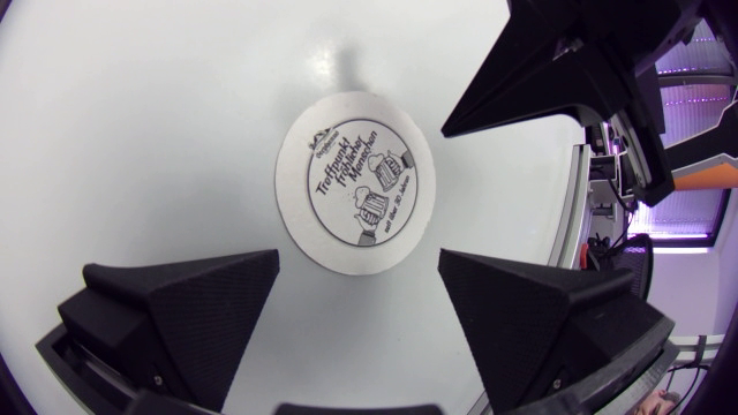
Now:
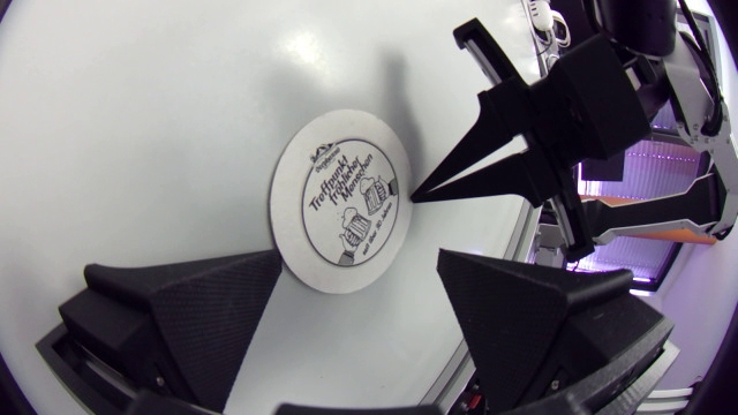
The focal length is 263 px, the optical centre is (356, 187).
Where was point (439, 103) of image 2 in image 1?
[441, 73]
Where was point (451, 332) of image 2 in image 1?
hidden
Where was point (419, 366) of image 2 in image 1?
hidden
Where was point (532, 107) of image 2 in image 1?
moved
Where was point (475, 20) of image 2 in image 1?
out of view
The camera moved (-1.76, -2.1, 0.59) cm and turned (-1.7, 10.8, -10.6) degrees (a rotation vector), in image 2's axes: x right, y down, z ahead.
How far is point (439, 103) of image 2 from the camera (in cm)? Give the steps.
Match in image 1: (441, 73)
Lens distortion: too large to triangulate
Depth by eye ≈ 19.7 cm
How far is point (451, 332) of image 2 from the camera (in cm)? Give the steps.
Match in image 1: hidden, so can't triangulate
Depth by eye ≈ 25.3 cm
